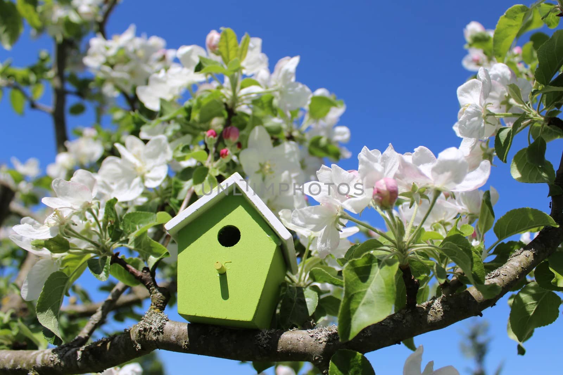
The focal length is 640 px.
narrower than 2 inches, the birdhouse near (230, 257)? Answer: No
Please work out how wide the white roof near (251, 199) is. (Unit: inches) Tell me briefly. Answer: That'd be about 2.5 inches.
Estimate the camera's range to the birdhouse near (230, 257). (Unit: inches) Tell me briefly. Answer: The depth is 15.1 inches.
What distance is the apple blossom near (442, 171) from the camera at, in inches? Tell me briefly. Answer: Estimated at 12.9 inches.
